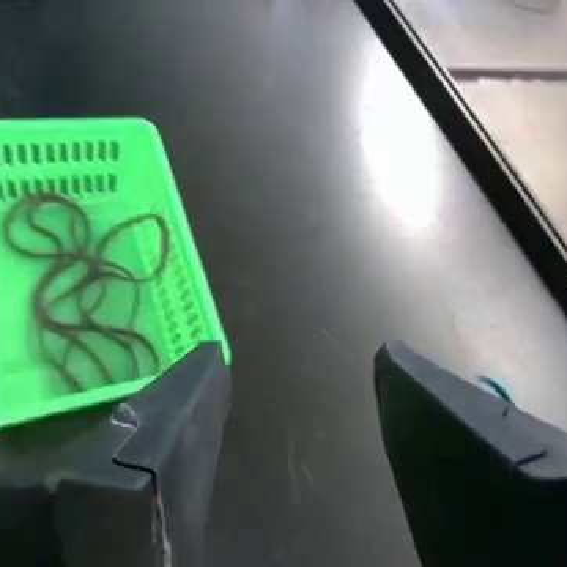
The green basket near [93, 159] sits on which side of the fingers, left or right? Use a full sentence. To bring the tool in line with the green basket near [93, 159], nudge it left.
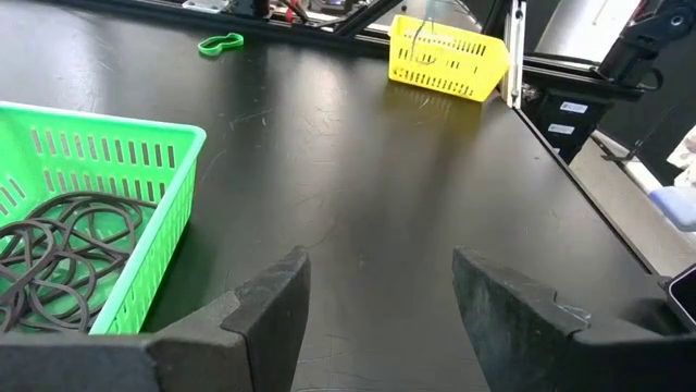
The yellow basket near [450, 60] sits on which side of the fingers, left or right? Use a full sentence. To bring the tool in line with the yellow basket near [450, 60], nudge it right.
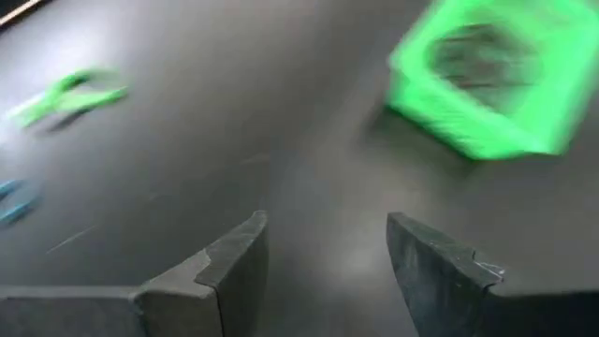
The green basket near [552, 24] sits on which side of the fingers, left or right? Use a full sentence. To bring the tool in line with the green basket near [552, 24], nudge it right.
